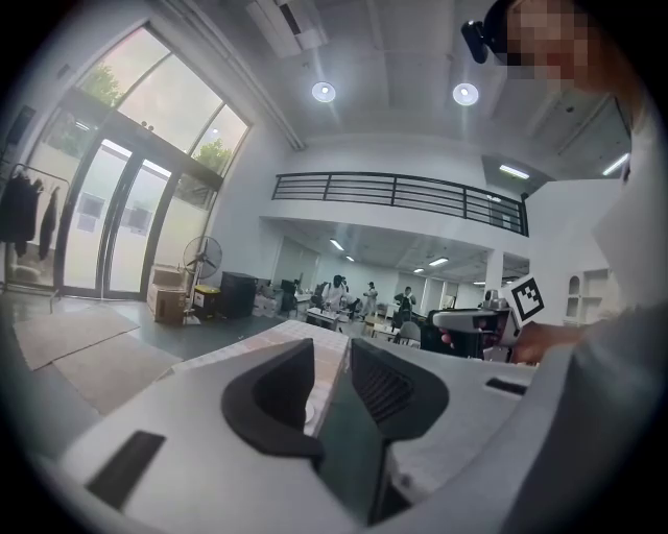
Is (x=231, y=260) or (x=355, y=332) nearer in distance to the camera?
(x=231, y=260)

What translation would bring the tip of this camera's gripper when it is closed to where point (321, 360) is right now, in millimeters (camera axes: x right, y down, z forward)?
(-53, 535, 730)

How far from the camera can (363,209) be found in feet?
9.747

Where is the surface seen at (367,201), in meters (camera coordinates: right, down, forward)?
(0.811, -1.280, 3.135)

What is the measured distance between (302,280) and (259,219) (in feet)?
9.996

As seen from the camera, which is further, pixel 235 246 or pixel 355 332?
pixel 355 332

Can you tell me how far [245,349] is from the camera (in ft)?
2.430

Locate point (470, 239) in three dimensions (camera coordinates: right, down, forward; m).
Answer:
(2.481, -0.401, 2.196)

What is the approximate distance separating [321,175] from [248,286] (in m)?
3.146

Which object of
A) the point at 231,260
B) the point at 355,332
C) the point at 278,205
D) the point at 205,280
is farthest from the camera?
the point at 355,332

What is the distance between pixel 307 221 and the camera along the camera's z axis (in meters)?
3.479

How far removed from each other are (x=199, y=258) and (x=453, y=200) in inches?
196.80

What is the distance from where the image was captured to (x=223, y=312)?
2.656 meters

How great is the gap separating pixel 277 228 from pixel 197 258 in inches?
100.25

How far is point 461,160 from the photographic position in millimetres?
2562

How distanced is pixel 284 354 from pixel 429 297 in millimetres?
6886

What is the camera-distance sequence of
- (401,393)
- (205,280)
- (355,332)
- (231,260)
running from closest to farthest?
(401,393)
(205,280)
(231,260)
(355,332)

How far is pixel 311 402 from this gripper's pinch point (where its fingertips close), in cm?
62.9

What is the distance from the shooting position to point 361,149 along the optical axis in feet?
11.359

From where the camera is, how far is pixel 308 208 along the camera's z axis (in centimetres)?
340.6

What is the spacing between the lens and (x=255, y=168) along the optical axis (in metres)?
3.319

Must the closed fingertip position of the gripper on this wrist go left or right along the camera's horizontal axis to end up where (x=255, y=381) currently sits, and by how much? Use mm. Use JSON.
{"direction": "left", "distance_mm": 38}

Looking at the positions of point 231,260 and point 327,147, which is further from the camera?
point 327,147

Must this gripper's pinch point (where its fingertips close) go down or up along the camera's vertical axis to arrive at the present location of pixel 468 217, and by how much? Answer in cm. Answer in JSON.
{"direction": "up", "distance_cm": 92.6}

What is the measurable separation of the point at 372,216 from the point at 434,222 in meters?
1.172

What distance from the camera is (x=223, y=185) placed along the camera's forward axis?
9.276ft

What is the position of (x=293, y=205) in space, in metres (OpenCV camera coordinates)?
(-0.852, -1.339, 3.553)
